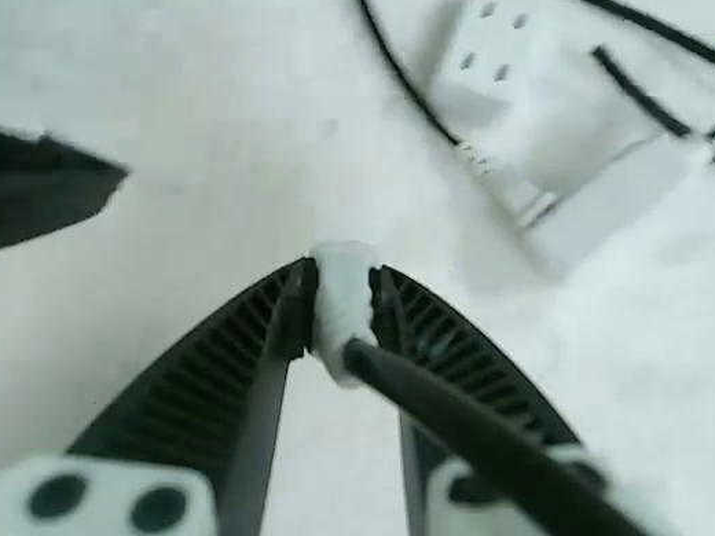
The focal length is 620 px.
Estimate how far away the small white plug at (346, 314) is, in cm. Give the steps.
Real span ≈ 1.2 cm
Opposite edges: (313, 315), (372, 314)
Apparent span = √((372 - 313)² + (315 - 314)²) = 59 px
Depth = focal length · real span / apparent span = 620 · 1.2 / 59 = 12.6 cm
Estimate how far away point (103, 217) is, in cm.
19.7
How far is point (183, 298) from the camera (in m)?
0.192
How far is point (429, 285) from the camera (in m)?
0.199
